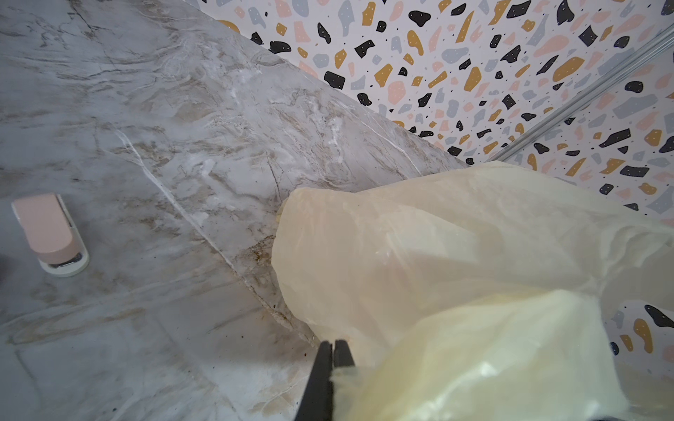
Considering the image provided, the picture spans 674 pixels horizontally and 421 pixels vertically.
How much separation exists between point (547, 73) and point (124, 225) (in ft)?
3.148

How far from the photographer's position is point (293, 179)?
1.248 feet

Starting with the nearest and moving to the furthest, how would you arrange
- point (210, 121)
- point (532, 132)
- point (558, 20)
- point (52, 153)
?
1. point (52, 153)
2. point (210, 121)
3. point (558, 20)
4. point (532, 132)

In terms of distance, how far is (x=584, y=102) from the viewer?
0.688m

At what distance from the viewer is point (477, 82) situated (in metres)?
0.647

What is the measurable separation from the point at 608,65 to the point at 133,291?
3.604ft

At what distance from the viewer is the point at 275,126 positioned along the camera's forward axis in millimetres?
416

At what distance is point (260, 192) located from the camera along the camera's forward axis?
1.106 feet

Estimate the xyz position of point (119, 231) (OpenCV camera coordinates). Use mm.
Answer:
(-209, 11, 232)

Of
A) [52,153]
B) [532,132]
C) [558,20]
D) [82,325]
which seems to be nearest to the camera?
[82,325]

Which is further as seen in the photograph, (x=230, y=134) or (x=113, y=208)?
(x=230, y=134)

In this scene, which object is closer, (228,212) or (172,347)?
(172,347)

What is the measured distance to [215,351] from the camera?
22.8 cm

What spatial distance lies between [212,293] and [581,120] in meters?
1.037

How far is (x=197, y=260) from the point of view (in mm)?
255

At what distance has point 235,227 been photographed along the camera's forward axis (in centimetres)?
29.4

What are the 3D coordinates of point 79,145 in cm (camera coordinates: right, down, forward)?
(-26.4, -7.2, 24.6)

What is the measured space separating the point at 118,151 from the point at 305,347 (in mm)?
294

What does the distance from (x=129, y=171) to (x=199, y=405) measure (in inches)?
9.24

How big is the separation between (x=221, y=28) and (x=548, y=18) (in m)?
0.716

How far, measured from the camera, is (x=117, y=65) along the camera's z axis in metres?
0.310

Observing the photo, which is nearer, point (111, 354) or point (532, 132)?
point (111, 354)

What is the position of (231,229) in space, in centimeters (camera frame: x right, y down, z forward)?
(-12.5, 1.3, 29.0)
